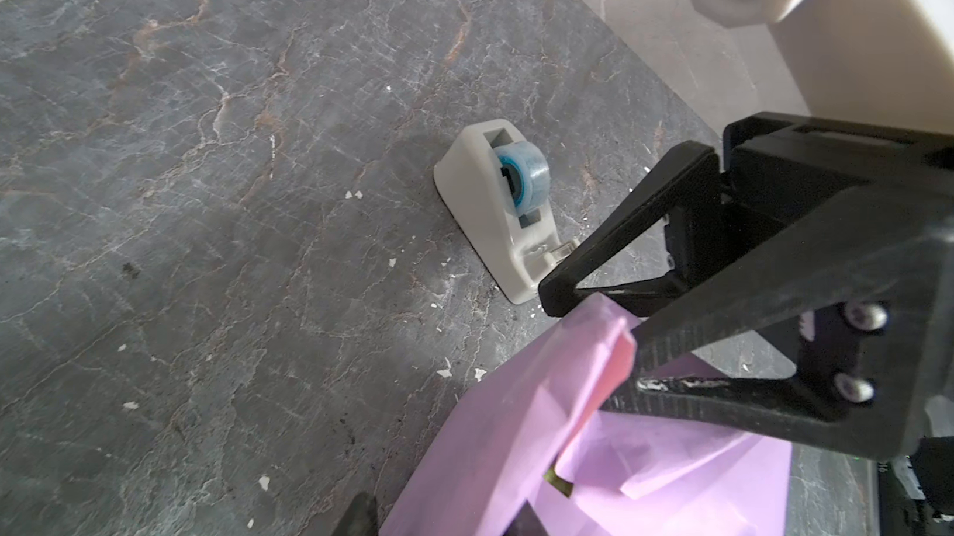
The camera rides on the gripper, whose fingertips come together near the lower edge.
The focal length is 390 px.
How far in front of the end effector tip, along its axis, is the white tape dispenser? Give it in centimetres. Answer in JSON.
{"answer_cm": 19.7}
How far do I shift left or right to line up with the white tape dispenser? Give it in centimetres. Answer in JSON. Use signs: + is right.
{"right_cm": 4.3}
